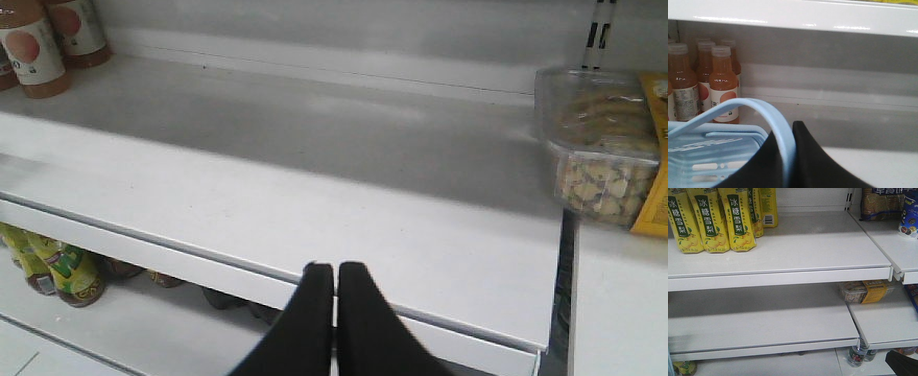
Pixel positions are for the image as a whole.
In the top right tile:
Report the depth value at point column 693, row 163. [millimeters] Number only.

336

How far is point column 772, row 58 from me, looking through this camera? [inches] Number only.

23.1

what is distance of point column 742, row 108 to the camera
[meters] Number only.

0.580

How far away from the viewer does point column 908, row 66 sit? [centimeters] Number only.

57.8

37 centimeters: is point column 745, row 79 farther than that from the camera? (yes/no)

yes

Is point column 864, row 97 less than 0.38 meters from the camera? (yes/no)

no

